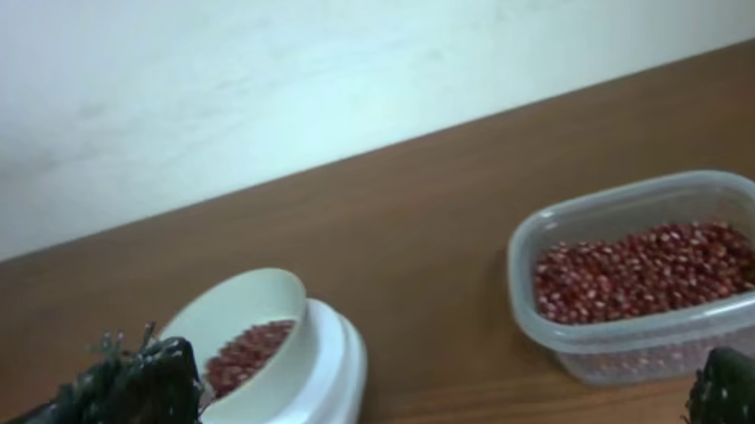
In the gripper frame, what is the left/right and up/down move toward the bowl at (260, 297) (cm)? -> 15.1 left, 17.9 down
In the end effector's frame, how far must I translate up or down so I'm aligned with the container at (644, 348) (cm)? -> 11.7 down
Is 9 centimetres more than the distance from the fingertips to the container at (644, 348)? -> no
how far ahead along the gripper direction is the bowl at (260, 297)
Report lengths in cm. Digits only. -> 25.4
